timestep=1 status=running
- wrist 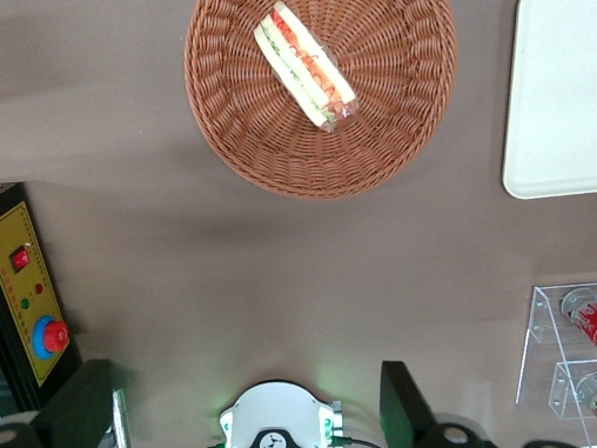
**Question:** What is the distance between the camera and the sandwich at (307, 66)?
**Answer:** 45.0 centimetres

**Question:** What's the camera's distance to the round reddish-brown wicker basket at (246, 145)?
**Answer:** 55.0 centimetres

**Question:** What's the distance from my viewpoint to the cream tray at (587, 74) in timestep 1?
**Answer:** 55.2 centimetres

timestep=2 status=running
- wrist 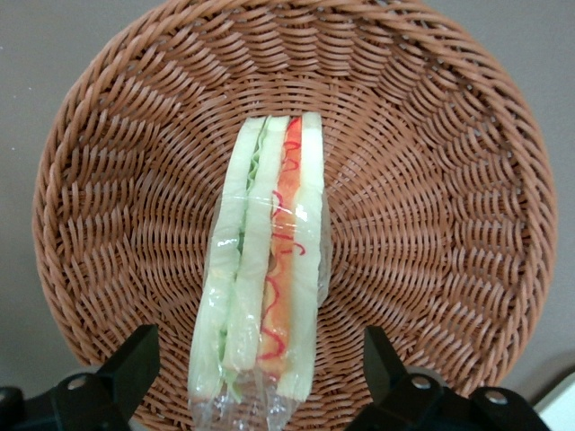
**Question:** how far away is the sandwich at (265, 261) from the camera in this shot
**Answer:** 14.9 centimetres

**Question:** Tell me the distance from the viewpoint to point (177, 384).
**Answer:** 23.9 centimetres

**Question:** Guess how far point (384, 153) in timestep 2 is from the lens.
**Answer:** 22.1 centimetres

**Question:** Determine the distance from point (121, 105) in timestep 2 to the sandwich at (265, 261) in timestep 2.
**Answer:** 12.6 centimetres

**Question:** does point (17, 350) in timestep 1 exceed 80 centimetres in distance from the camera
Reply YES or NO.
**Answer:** NO

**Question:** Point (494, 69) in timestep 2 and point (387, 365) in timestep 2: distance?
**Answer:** 15.0 centimetres

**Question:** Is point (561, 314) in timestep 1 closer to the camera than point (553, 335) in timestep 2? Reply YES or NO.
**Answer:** NO

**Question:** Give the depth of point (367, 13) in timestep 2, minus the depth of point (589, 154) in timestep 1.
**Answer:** -42.7 centimetres

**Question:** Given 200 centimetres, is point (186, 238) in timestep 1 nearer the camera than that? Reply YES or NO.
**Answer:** YES

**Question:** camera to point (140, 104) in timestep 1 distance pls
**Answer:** 55.4 centimetres

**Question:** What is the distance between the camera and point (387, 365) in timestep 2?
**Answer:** 11.6 centimetres

